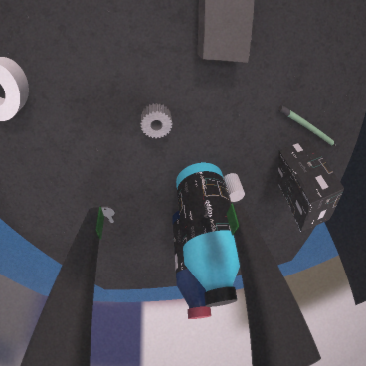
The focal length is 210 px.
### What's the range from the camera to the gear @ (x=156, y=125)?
roughly 20.1 cm

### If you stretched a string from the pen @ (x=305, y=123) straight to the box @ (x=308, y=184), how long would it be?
roughly 7.3 cm

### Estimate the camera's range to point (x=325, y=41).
roughly 15.2 cm

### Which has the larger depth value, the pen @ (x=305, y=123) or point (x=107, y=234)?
point (x=107, y=234)

